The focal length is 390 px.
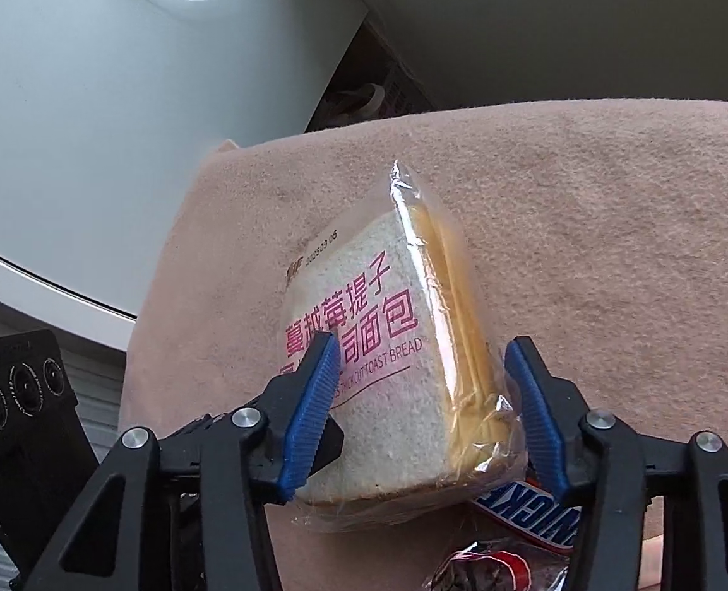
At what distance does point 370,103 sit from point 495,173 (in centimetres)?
57.3

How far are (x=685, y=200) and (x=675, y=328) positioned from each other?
0.05 m

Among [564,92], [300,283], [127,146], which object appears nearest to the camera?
[300,283]

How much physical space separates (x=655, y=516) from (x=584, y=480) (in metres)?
0.06

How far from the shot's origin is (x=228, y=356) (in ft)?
0.78

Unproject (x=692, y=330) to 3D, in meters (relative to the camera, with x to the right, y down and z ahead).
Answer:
(0.100, 0.015, 0.089)

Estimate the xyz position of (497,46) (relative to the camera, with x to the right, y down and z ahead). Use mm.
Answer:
(220, -425, 538)

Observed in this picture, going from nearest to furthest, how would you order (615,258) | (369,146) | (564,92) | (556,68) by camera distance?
(615,258) → (369,146) → (556,68) → (564,92)

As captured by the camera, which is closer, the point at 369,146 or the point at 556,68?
the point at 369,146

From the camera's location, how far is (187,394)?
0.852 ft

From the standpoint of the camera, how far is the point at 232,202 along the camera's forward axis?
301 millimetres

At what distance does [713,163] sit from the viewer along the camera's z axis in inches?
3.59

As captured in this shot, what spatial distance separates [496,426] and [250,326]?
0.574ft

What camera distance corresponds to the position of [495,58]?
569 mm

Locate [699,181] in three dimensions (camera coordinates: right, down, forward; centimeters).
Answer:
(11.7, -3.7, 9.5)

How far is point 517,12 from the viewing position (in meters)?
0.45

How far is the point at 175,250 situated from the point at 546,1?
0.60 metres

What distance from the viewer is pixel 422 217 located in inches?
4.45

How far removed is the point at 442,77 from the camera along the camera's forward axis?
0.68m

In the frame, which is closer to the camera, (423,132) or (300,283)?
(300,283)

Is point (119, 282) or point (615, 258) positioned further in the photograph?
point (119, 282)

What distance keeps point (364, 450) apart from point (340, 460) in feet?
0.04

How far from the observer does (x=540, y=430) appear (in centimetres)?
7.8
